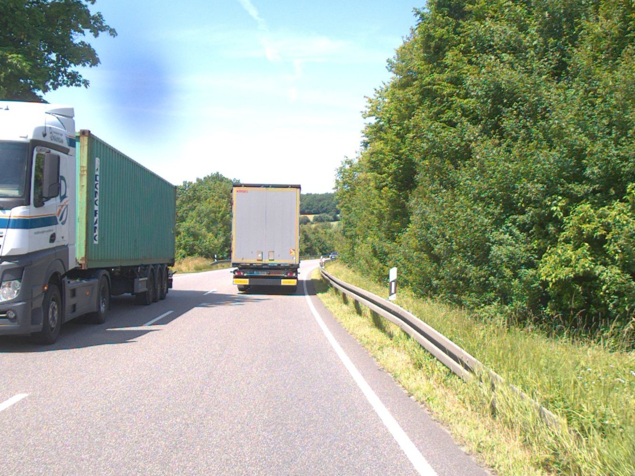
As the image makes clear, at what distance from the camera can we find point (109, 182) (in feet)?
54.3

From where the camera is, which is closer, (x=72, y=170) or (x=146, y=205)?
(x=72, y=170)

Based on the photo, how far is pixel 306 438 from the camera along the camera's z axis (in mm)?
6518

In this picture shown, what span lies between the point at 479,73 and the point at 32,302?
975 centimetres

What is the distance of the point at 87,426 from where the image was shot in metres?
6.76

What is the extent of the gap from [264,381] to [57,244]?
17.6 feet

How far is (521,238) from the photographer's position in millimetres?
14281

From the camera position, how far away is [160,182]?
2334 centimetres

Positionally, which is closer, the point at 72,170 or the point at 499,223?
the point at 72,170

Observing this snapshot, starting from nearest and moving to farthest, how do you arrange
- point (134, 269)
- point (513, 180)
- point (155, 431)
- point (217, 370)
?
1. point (155, 431)
2. point (217, 370)
3. point (513, 180)
4. point (134, 269)

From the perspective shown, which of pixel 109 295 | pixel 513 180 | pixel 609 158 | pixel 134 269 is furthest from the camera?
pixel 134 269

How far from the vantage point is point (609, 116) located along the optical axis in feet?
38.7

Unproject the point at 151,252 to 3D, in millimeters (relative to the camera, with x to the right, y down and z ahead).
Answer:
(-4761, 409, 21824)

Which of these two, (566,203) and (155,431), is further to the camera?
(566,203)

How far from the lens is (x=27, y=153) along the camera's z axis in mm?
12573

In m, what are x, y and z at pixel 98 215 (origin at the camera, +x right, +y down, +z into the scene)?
(-4.56, -0.45, 15.84)

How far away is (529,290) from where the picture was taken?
44.1 feet

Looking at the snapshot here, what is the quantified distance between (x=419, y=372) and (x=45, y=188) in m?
7.68

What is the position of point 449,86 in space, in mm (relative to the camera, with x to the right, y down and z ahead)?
(3215, -3515, 18948)

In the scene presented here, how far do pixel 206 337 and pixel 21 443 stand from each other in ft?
26.3

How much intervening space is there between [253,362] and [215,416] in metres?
3.59

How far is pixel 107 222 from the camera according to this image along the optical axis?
16487 mm

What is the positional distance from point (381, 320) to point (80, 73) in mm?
11408
